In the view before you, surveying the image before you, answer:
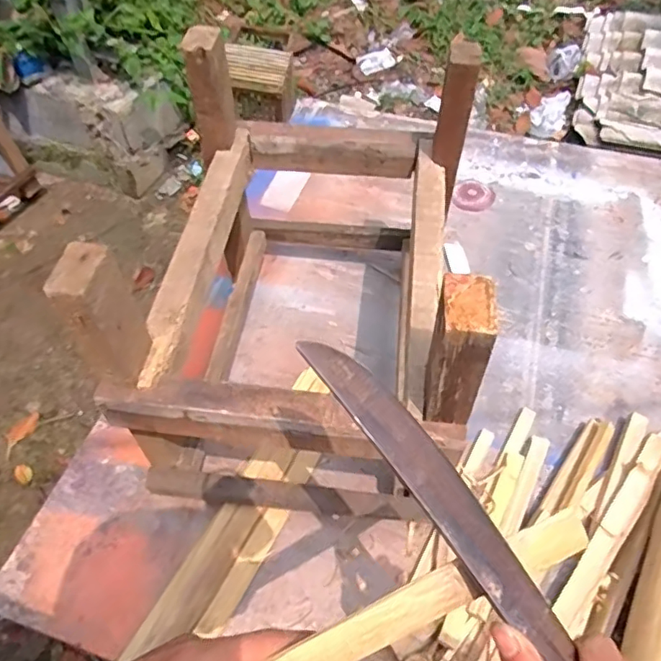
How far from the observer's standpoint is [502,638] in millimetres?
288

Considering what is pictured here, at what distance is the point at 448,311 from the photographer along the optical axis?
426 millimetres

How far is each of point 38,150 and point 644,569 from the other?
8.201ft

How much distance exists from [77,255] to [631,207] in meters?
1.066

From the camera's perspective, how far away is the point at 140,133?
213.4cm

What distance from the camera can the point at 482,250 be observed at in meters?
1.067

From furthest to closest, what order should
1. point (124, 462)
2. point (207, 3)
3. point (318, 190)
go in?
1. point (207, 3)
2. point (318, 190)
3. point (124, 462)

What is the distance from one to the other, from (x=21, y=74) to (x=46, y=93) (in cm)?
10.7

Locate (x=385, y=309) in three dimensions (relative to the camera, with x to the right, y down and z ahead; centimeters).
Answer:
(9.7, -3.6, 98.5)

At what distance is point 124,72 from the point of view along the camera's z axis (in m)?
2.092

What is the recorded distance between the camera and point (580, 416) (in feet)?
2.790

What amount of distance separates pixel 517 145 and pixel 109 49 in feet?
5.181

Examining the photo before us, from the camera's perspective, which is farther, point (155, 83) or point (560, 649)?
point (155, 83)

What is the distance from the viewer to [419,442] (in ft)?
1.036

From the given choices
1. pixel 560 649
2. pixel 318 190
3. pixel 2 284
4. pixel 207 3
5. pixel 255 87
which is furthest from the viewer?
pixel 207 3

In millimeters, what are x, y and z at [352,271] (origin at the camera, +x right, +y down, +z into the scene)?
(41, -109, 1036)

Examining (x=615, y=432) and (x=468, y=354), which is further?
(x=615, y=432)

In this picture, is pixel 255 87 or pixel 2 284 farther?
pixel 255 87

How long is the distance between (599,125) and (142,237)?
190.0 cm

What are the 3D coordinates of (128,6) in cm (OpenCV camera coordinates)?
(-76.2, -122.1, 210.9)

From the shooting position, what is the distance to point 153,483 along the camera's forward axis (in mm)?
700

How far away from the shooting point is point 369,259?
1062 millimetres

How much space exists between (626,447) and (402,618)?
1.976 feet
